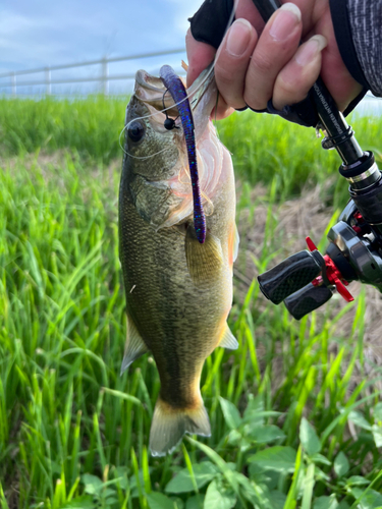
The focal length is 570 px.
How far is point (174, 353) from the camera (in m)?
0.490
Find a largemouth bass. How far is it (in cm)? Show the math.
Location: (174, 251)
Opposite edges: (156, 77), (171, 450)
Size in pixels = √((171 − 156)² + (450 − 77)²) = 373 px
Physical size ≈ 29.9 cm
Distance = focal length × physical size / size in pixels = 570 × 29.9 / 373 = 45.7 cm
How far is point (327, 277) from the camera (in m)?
0.413
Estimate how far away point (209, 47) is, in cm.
39.8
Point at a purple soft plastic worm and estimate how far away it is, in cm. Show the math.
Location: (191, 145)
Opposite edges: (168, 65), (205, 238)
Size in pixels = √((205 − 168)² + (238 − 65)²) = 177 px
Physical size ≈ 11.2 cm
Distance = focal length × physical size / size in pixels = 570 × 11.2 / 177 = 36.1 cm
